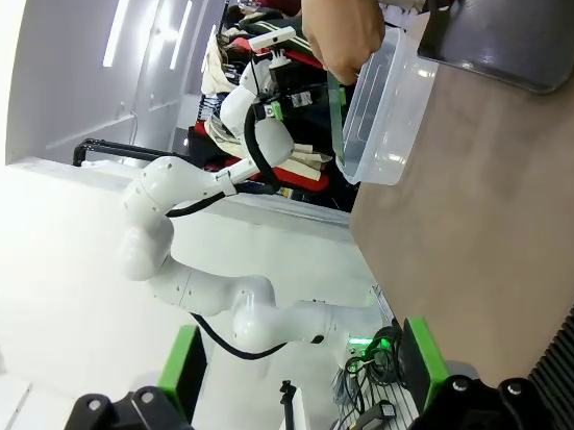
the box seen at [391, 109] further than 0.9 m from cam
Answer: no
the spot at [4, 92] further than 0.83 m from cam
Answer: yes
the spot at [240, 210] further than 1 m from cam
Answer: yes
